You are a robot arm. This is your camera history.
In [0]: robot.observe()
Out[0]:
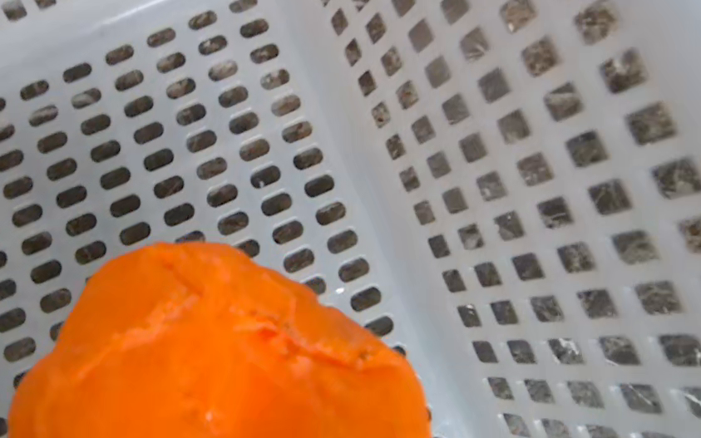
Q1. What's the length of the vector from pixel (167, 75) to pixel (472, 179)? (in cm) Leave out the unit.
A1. 10.2

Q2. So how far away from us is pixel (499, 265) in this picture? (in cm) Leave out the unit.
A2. 17.0

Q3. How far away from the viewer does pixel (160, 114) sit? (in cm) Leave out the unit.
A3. 18.2

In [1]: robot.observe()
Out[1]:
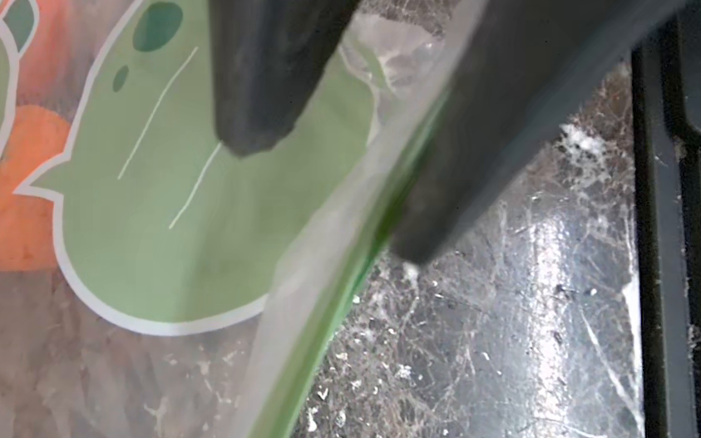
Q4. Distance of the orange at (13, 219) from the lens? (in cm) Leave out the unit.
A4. 17.5

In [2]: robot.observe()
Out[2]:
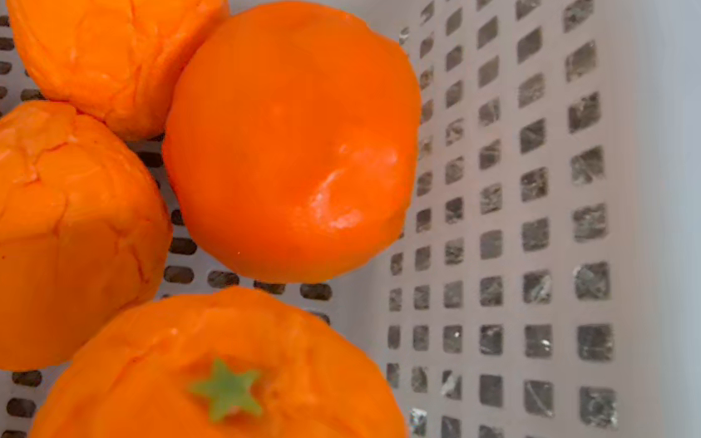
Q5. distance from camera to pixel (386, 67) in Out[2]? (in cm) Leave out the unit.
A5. 13.8

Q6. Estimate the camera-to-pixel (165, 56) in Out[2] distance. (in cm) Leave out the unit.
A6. 14.5

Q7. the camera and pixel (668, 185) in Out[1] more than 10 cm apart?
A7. Yes

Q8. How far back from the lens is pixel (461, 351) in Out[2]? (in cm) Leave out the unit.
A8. 14.9

